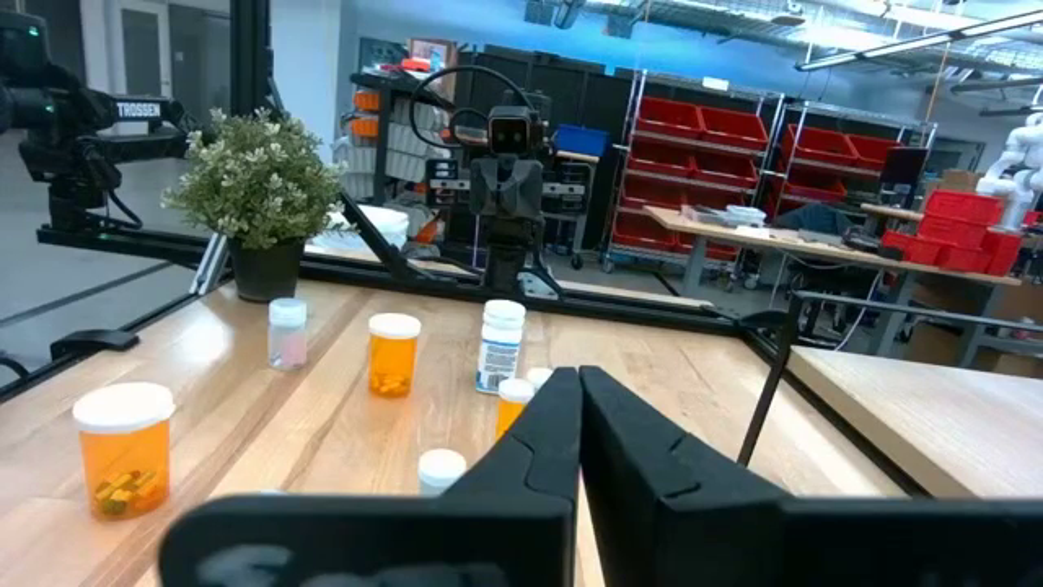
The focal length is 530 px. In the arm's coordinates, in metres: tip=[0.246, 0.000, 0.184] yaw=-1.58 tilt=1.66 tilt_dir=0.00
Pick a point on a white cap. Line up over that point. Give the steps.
White cap: at (121, 408)
Going straight down, the gripper lands: below the image
Gap right in the image ≈ -0.219 m
Gap up in the image ≈ 0.162 m
Image right, in the arm's axes = (cos(yaw), sin(yaw)) = (cos(-1.58), sin(-1.58)) = (-0.009, -1.000)
Image up, in the arm's axes = (-sin(yaw), cos(yaw)) = (1.000, -0.009)
Move = gap right · image right + gap up · image up = -0.219 · (-0.009, -1.000) + 0.162 · (1.000, -0.009) = (0.164, 0.218) m
Goal = tip + move = (0.246, 0.000) + (0.164, 0.218) = (0.410, 0.218) m
Distance to move = √(0.164² + 0.218²) = 0.273 m
Lined up before the move (within 0.02 m)? 0.273 ≥ 0.02, so no
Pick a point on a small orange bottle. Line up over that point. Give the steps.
Small orange bottle: at (393, 326)
Going straight down, the gripper lands: below the image
Gap right in the image ≈ -0.109 m
Gap up in the image ≈ 0.339 m
Image right, in the arm's axes = (cos(yaw), sin(yaw)) = (cos(-1.58), sin(-1.58)) = (-0.009, -1.000)
Image up, in the arm's axes = (-sin(yaw), cos(yaw)) = (1.000, -0.009)
Move = gap right · image right + gap up · image up = -0.109 · (-0.009, -1.000) + 0.339 · (1.000, -0.009) = (0.340, 0.106) m
Goal = tip + move = (0.246, 0.000) + (0.340, 0.106) = (0.586, 0.106) m
Distance to move = √(0.340² + 0.106²) = 0.356 m
Lined up before the move (within 0.02 m)? 0.356 ≥ 0.02, so no
